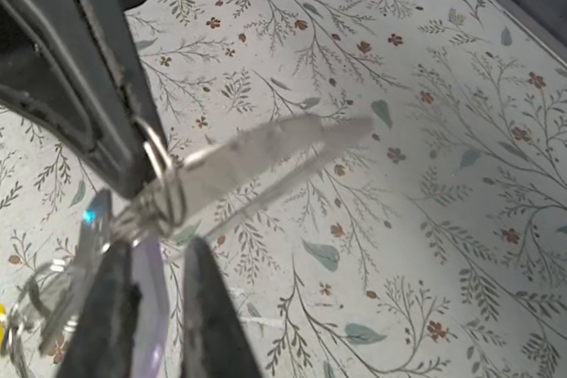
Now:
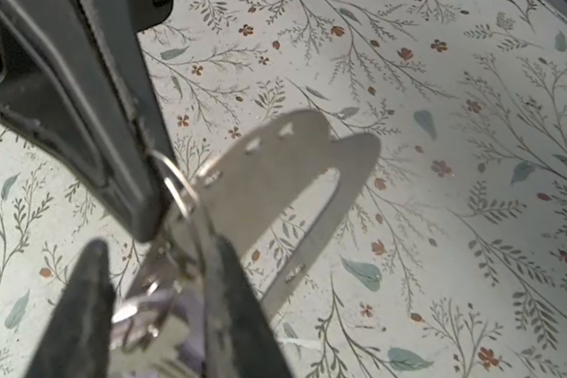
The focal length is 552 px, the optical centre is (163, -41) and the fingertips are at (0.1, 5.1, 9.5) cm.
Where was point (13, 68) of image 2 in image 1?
[1, 44]
